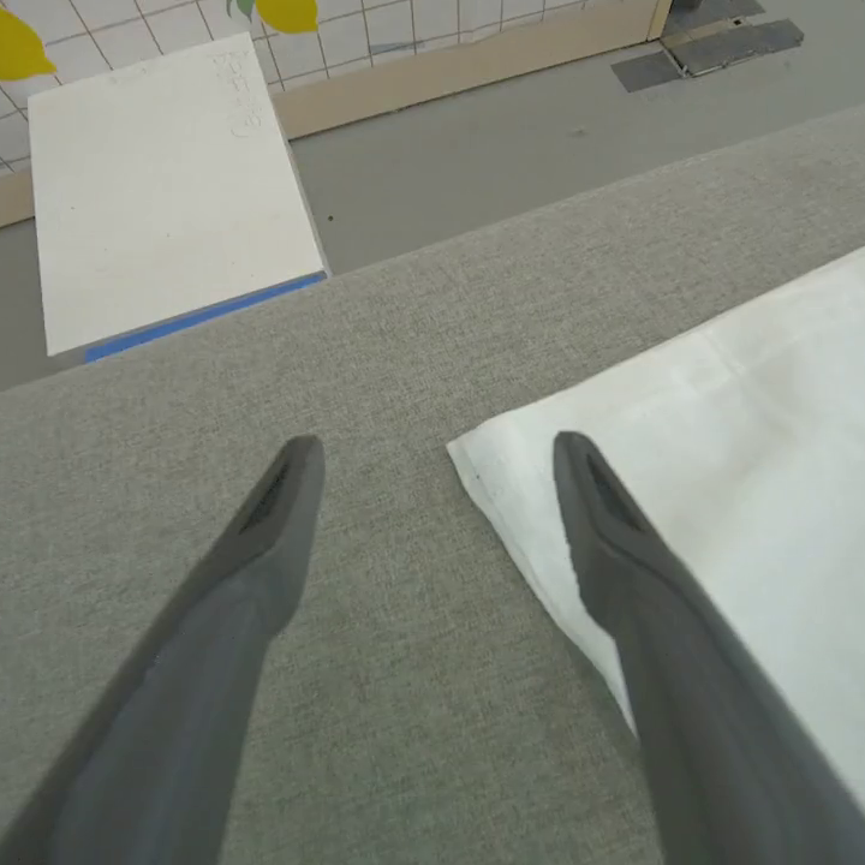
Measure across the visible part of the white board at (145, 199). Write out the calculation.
True span ≈ 22.7 cm
Edge pixels: (37, 236), (290, 152)
Apparent span = √((290 − 37)² + (236 − 152)²) = 267 px
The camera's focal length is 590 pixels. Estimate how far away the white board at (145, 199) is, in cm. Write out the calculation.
Depth = focal length × true span / apparent span = 590 × 22.7 / 267 = 50.2 cm
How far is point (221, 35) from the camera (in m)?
0.555
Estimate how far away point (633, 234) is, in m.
0.203
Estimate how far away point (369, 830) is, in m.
0.136
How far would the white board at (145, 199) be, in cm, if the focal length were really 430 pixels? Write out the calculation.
Depth = focal length × true span / apparent span = 430 × 22.7 / 267 = 36.6 cm
